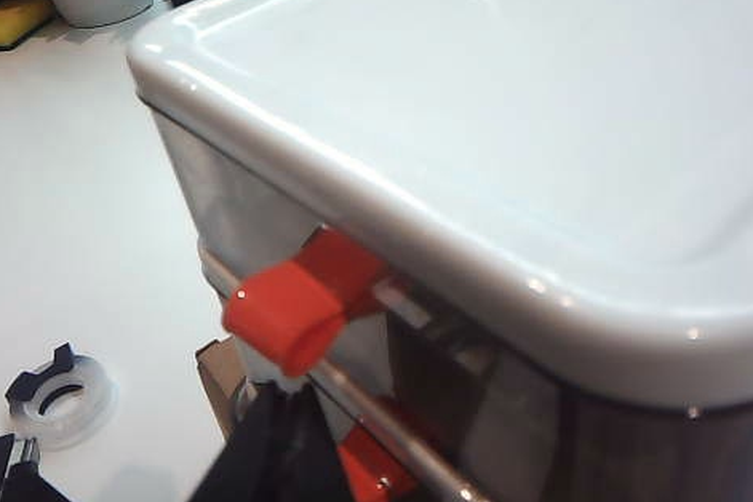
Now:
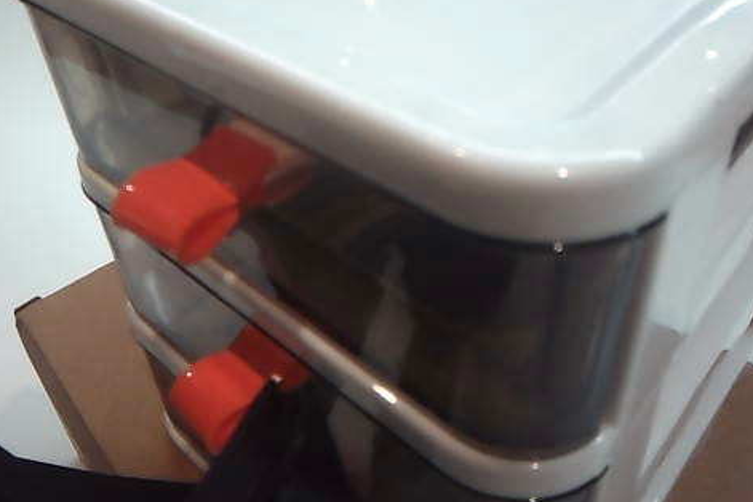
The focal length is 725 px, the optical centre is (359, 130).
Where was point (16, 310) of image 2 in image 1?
[198, 353]
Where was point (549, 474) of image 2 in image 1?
out of view
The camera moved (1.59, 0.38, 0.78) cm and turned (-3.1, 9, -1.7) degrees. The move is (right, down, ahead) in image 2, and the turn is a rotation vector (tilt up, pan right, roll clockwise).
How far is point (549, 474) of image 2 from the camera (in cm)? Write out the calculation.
Match in image 1: out of view, so can't triangulate
Depth ≈ 10.1 cm
